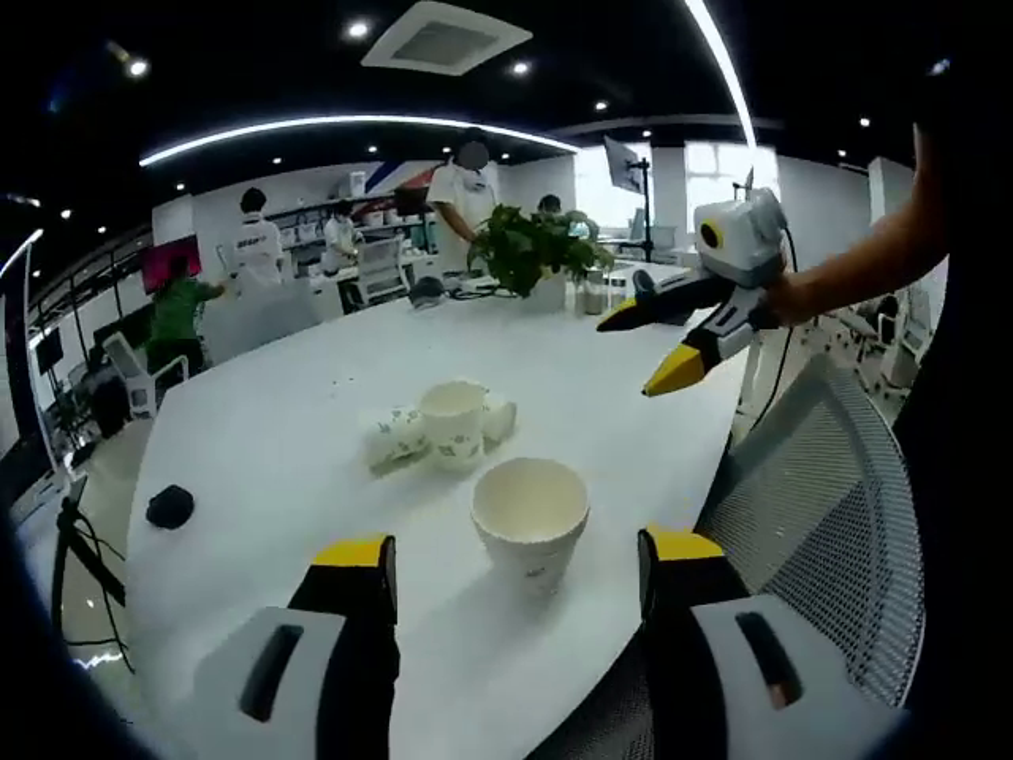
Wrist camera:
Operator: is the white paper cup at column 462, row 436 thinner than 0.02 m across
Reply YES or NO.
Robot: NO
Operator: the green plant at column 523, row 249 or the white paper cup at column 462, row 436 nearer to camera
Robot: white paper cup
